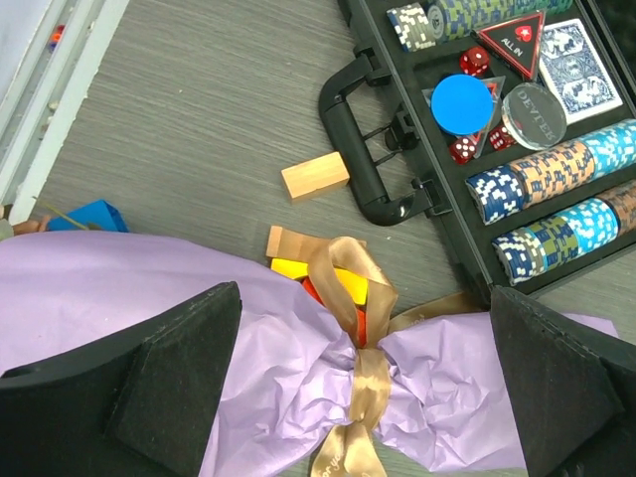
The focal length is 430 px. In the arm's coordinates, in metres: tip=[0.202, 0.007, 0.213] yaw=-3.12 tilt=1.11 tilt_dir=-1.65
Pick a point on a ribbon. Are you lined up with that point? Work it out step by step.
Ribbon: at (346, 457)
Where the gripper would land if lowered straight down: (323, 313)
Offset right in the picture ≈ 0.024 m
Offset up in the picture ≈ -0.100 m
Picture right, in the arm's axes = (cos(yaw), sin(yaw)) = (cos(-3.12), sin(-3.12)) = (-1.000, -0.022)
Picture up, in the arm's axes = (-sin(yaw), cos(yaw)) = (0.022, -1.000)
Move = offset right * picture right + offset up * picture up = 0.024 * (-1.000, -0.022) + (-0.100) * (0.022, -1.000) = (-0.026, 0.099) m
New position = tip + move = (0.202, 0.007) + (-0.026, 0.099) = (0.176, 0.106) m
Length of the move = sqrt((-0.026)^2 + 0.099^2) = 0.102 m
Lined up (within 0.02 m)? 0.102 >= 0.02, so no
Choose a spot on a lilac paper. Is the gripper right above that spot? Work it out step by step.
Lilac paper: at (54, 288)
Where the gripper would land if lowered straight down: (323, 313)
Offset right in the picture ≈ -0.146 m
Offset up in the picture ≈ 0.010 m
Picture right, in the arm's axes = (cos(yaw), sin(yaw)) = (cos(-3.12), sin(-3.12)) = (-1.000, -0.022)
Picture up, in the arm's axes = (-sin(yaw), cos(yaw)) = (0.022, -1.000)
Move = offset right * picture right + offset up * picture up = -0.146 * (-1.000, -0.022) + 0.010 * (0.022, -1.000) = (0.146, -0.007) m
New position = tip + move = (0.202, 0.007) + (0.146, -0.007) = (0.348, 0.000) m
Length of the move = sqrt(0.146^2 + (-0.007)^2) = 0.146 m
Lined up (within 0.02 m)? 0.146 >= 0.02, so no
